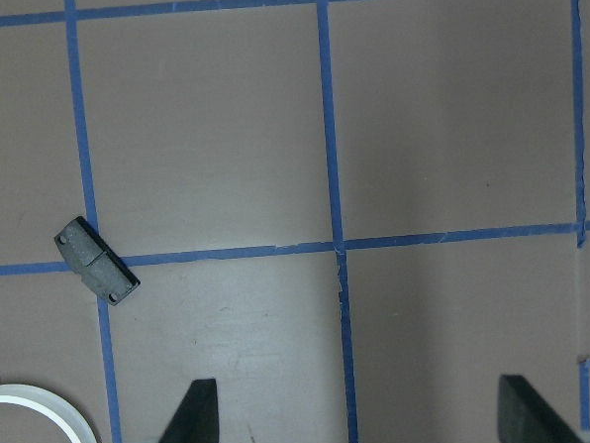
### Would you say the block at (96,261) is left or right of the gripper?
left

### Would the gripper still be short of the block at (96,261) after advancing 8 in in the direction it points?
yes

